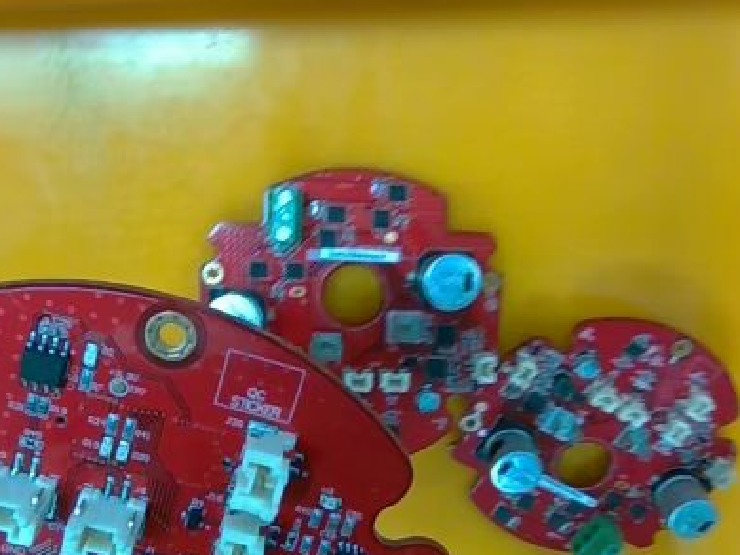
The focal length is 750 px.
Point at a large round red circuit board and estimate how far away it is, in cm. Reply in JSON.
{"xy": [436, 322], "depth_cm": 22.8}
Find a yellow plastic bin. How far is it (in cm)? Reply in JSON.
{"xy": [632, 63], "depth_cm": 21.6}
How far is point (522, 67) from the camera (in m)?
0.215
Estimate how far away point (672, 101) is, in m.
0.221
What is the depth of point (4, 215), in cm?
22.1
